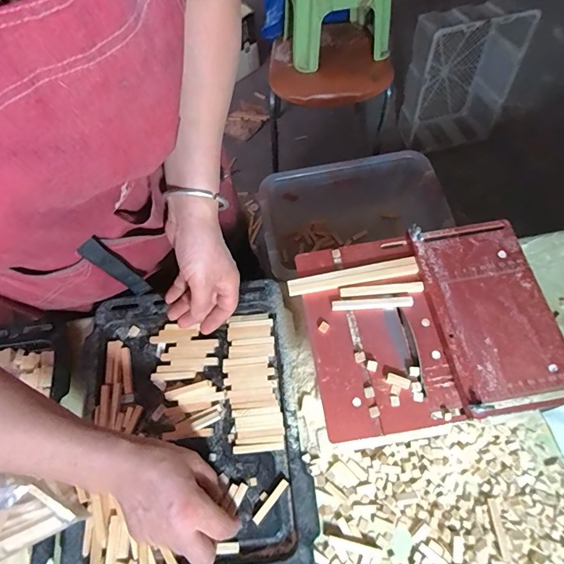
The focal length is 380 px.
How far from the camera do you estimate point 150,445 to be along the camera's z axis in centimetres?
37.1

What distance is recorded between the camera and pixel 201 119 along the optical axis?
14.36 inches

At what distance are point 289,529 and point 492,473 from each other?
0.775 ft

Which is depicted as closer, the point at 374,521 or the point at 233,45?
the point at 233,45

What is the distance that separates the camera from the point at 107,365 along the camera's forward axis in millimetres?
496

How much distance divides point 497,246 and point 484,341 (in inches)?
4.33

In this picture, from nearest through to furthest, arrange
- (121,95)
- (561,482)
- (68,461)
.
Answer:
(121,95), (68,461), (561,482)

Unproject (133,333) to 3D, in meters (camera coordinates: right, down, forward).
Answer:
(-0.204, 0.070, 0.523)

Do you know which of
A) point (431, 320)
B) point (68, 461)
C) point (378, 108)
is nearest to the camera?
point (68, 461)

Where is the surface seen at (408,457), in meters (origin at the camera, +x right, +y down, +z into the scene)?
(0.145, 0.202, 0.439)

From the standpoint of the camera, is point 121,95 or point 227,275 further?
point 227,275

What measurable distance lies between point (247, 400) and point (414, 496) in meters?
0.217

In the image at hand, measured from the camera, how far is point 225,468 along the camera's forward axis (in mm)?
450

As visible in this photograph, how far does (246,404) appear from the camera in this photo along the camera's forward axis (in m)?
0.473

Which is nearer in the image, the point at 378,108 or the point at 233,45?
the point at 233,45

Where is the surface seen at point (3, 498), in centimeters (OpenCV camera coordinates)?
(-27.6, 21.5, 38.0)

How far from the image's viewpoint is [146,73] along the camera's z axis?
233mm

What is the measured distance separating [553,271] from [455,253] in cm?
21.6

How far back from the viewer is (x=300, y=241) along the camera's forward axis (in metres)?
0.698

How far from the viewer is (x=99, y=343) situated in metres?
0.506

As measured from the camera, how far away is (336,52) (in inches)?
44.41

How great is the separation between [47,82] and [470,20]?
129.1 centimetres

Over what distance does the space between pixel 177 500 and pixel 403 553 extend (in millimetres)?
250
